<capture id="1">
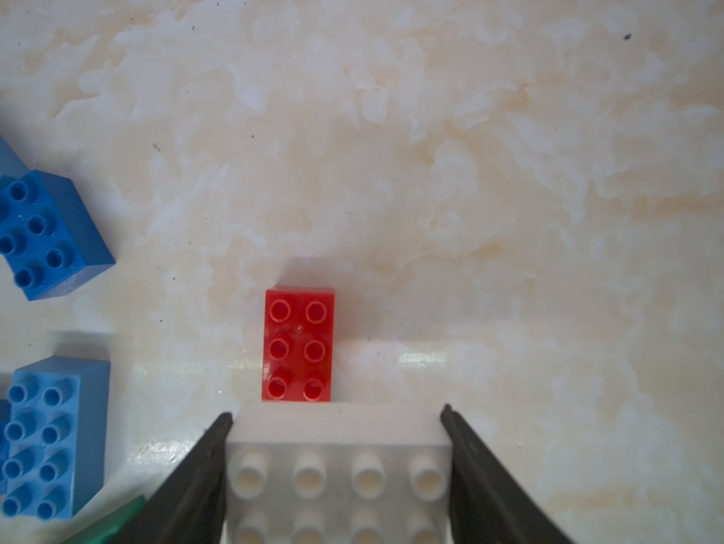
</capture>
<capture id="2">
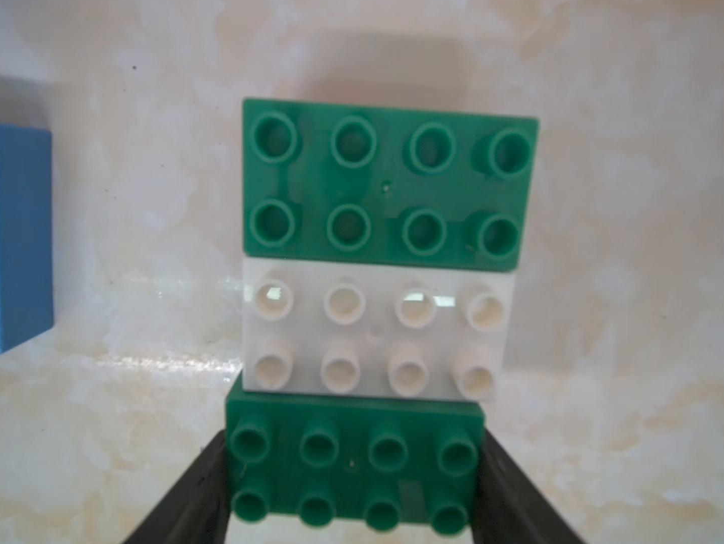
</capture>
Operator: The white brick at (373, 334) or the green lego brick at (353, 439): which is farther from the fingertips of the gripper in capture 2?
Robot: white brick
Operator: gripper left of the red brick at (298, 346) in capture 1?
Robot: no
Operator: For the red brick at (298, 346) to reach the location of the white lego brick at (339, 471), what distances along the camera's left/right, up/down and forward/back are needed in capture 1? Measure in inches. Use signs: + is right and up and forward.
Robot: [0.7, -0.5, -2.4]
